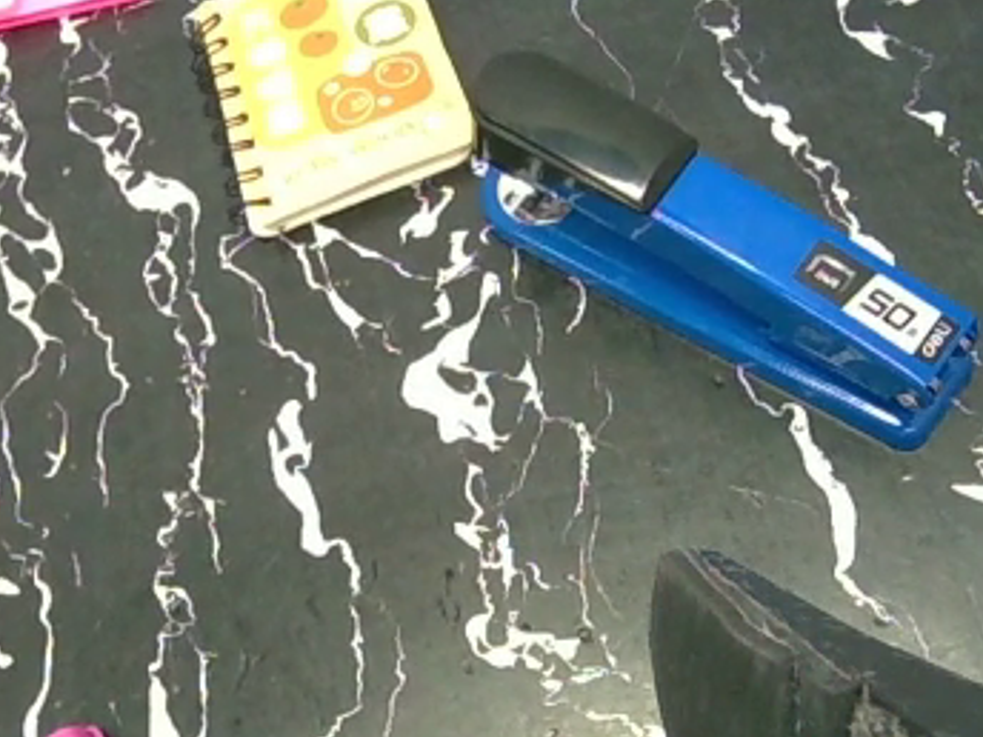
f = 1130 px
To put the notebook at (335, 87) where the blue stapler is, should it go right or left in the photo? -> Right
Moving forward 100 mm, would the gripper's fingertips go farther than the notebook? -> No
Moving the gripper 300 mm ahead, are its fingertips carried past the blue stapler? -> Yes
